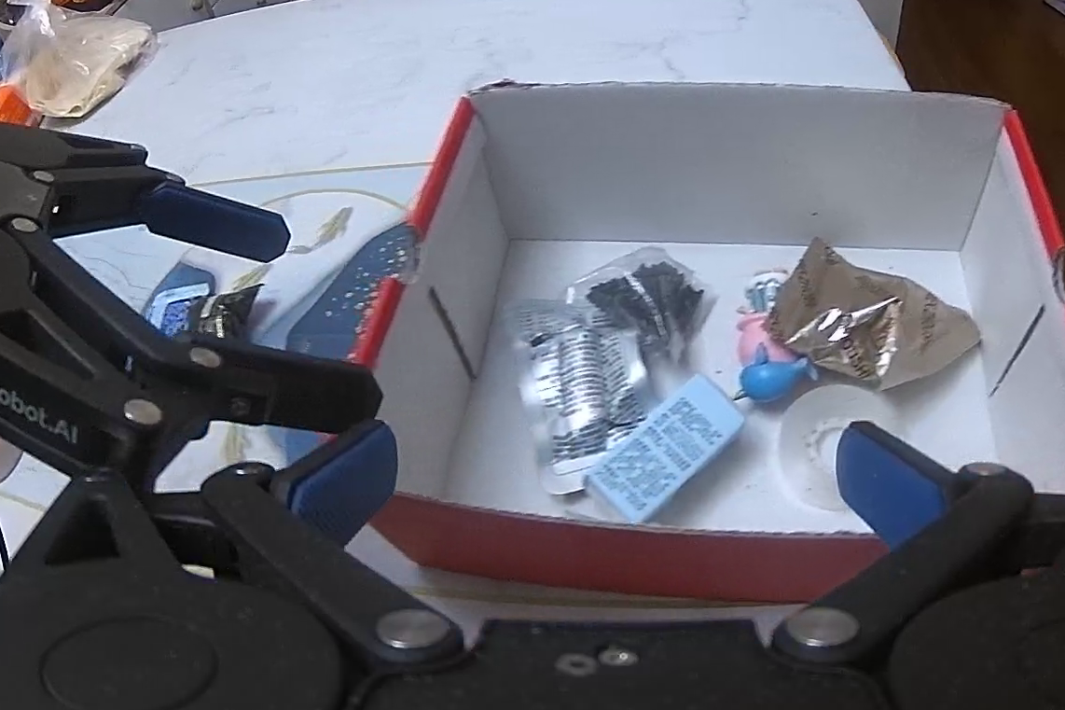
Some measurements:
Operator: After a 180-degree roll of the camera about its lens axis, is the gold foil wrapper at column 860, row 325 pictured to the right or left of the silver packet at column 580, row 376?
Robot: left
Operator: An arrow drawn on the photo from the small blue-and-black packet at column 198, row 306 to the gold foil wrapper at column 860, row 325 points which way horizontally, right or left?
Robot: right
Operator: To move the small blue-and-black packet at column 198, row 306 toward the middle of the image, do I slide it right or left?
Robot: right
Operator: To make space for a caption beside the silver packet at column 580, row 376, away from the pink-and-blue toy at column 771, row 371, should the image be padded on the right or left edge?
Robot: left
